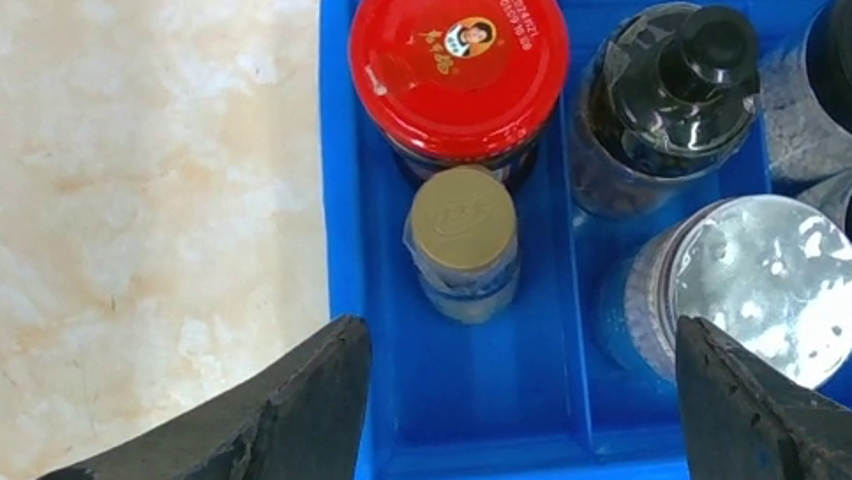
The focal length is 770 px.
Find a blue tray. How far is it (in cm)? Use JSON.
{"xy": [510, 420], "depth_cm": 35.2}
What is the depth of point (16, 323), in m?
0.345
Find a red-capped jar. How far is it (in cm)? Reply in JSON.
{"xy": [459, 50], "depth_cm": 22.6}
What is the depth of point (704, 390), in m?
0.125
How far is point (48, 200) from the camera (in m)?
0.352
